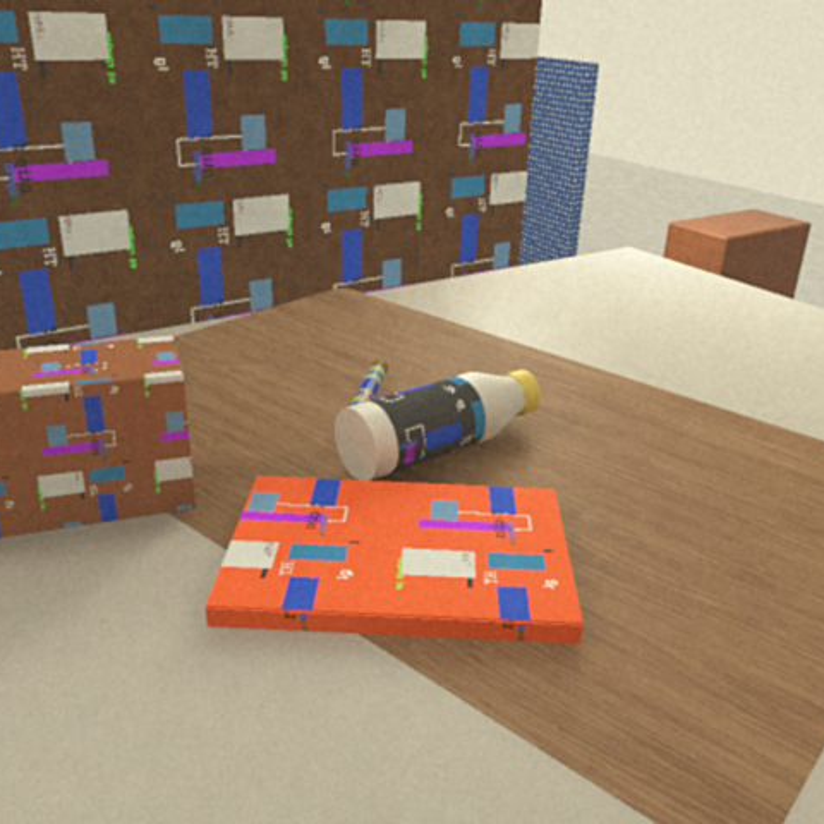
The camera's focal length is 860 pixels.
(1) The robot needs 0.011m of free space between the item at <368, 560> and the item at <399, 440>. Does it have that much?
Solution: no
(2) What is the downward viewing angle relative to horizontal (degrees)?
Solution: 26 deg
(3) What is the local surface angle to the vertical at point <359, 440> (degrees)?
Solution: 0 deg
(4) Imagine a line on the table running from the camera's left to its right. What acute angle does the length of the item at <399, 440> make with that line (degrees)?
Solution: 37 deg
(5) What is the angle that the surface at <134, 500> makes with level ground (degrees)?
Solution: 90 deg
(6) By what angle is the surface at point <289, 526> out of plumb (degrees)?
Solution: 90 deg
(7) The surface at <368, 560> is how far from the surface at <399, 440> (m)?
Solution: 0.096m
